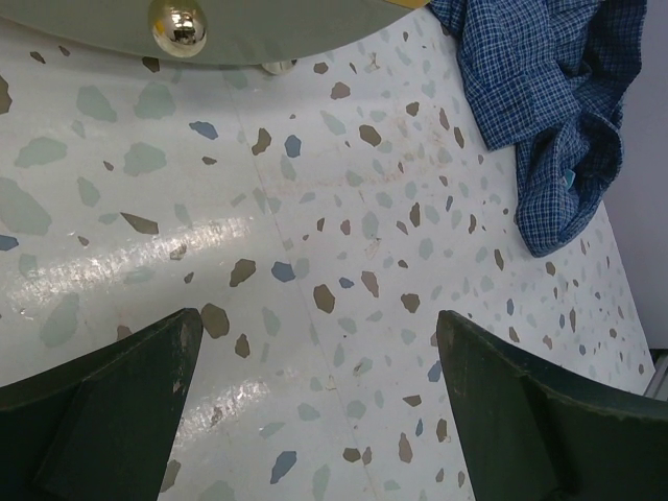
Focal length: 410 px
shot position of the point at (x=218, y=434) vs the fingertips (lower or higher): lower
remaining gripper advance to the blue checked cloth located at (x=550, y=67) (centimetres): 33.4
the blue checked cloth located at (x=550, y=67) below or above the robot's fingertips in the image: above
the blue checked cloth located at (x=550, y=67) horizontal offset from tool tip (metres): right 0.225
